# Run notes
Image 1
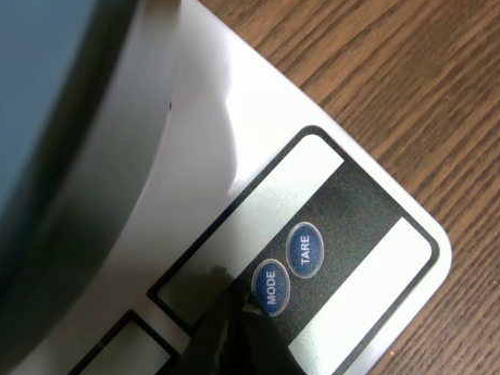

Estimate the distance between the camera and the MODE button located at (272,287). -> roughly 0.10 meters
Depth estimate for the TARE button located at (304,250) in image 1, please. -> roughly 0.10 meters
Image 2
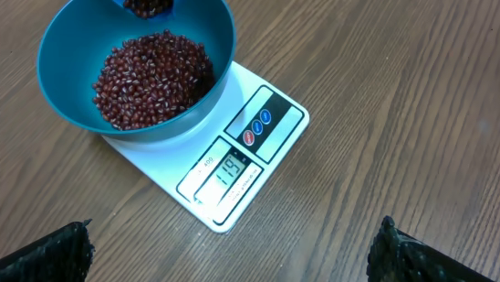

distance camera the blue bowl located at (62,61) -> roughly 0.26 meters
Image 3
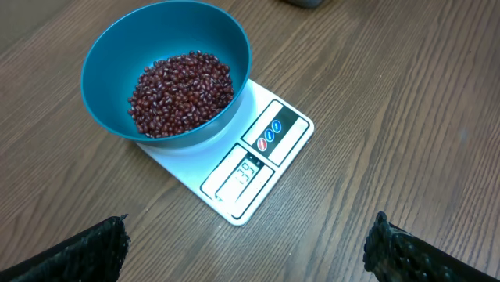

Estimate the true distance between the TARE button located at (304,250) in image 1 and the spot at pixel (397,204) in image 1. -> roughly 0.03 meters
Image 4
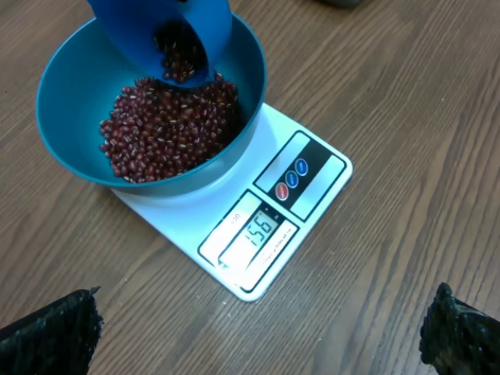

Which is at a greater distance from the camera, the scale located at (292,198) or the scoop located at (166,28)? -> the scale
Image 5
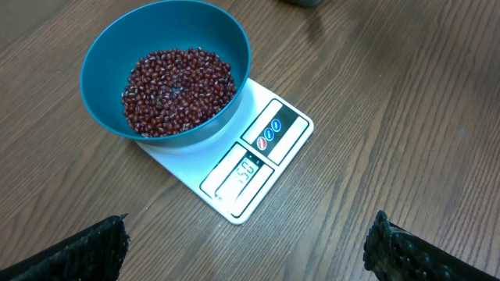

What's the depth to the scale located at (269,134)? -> roughly 0.30 meters
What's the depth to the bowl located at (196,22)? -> roughly 0.29 meters
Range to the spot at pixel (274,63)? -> roughly 0.36 meters
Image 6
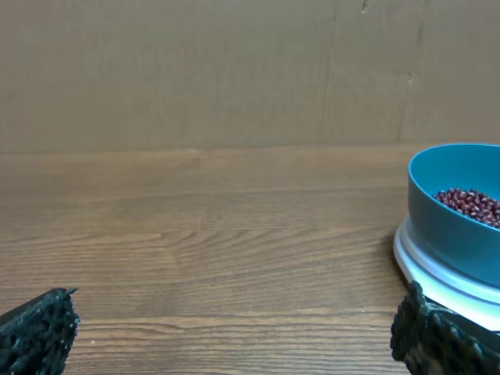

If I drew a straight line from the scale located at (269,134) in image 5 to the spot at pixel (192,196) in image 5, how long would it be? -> roughly 0.12 meters
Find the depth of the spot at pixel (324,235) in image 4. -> roughly 0.29 meters
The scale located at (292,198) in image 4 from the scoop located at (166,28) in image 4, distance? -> roughly 0.16 meters
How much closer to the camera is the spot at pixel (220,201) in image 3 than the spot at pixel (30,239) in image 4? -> 0.05 meters
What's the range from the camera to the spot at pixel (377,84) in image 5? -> roughly 0.34 meters
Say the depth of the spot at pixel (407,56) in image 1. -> roughly 0.13 meters
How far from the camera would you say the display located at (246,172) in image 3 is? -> roughly 0.28 meters
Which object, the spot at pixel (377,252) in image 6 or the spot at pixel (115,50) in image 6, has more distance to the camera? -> the spot at pixel (115,50) in image 6
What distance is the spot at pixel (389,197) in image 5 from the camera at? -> roughly 0.28 meters
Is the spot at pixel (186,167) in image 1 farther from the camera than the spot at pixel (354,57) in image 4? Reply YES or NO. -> NO
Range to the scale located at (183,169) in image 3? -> roughly 0.28 meters
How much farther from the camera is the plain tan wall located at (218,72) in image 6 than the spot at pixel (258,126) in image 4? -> 0.24 meters
